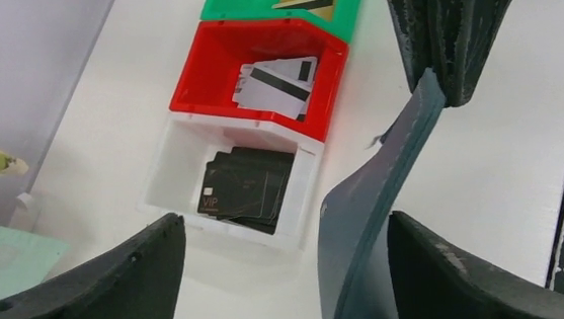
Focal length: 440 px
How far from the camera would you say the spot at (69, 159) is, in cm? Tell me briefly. The spot at (69, 159) sits 67.6 centimetres from the camera.
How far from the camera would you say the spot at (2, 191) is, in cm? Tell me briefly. The spot at (2, 191) sits 66.3 centimetres from the camera.
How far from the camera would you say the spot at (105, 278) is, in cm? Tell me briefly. The spot at (105, 278) sits 9.1 centimetres from the camera.
